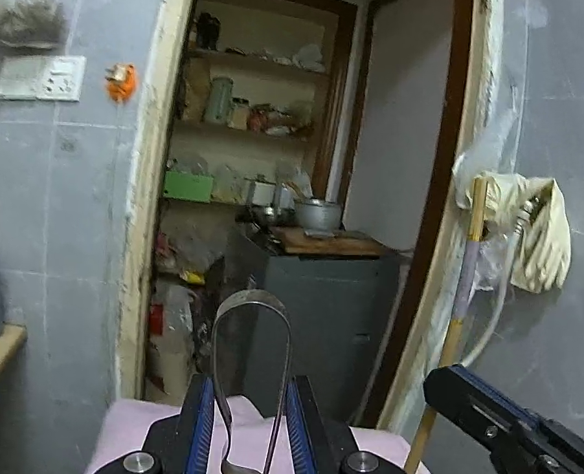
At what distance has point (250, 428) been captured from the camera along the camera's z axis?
54.3 cm

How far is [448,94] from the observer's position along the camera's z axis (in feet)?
3.087

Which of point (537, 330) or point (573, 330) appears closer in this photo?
point (573, 330)

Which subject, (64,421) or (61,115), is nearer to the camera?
(61,115)

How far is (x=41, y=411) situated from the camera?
2.333 ft

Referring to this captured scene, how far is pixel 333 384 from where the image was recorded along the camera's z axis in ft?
4.403

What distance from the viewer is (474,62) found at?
0.857 meters

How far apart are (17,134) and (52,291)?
31.9 centimetres

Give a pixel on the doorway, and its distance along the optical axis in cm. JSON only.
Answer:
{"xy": [320, 159], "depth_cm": 202.9}

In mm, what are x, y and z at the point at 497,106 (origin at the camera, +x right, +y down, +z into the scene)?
(503, -328, 845)

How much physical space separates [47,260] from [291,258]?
0.700m

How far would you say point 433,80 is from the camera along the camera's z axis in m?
1.298

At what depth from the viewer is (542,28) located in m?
0.766

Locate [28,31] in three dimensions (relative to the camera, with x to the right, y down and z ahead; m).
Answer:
(-0.429, -0.371, 0.503)

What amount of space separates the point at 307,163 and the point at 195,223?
67.2 centimetres

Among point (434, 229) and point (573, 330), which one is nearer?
point (573, 330)

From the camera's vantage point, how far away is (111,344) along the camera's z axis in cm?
73.8

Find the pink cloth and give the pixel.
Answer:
(384, 450)

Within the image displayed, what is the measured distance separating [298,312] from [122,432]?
0.800 meters
